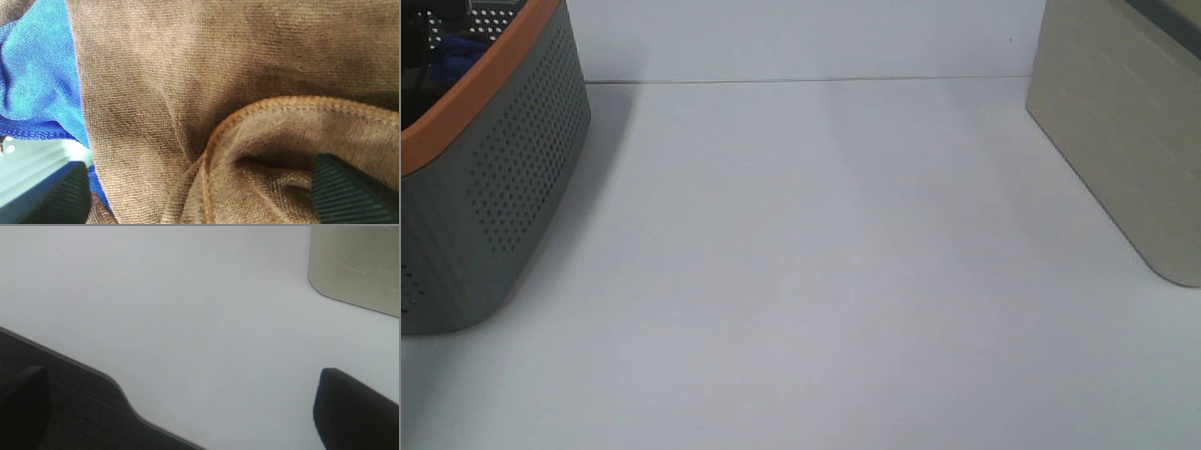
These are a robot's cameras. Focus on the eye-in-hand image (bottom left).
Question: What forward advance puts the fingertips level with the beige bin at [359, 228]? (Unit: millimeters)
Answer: 220 millimeters in the pointing direction.

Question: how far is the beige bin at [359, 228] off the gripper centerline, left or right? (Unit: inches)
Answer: For the beige bin at [359, 228]: 6.7 inches to the right.

